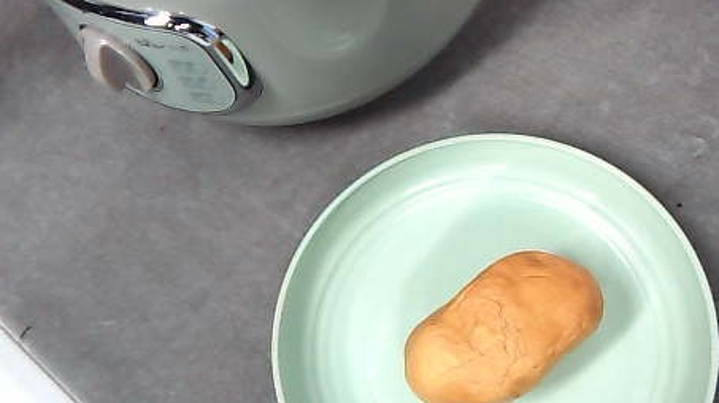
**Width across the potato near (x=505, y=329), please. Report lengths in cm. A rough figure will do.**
About 5cm.

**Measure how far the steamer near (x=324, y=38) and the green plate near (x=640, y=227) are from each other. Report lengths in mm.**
About 168mm.

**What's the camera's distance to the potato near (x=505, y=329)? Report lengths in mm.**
About 295mm.

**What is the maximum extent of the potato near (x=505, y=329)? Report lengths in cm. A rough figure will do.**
About 9cm.

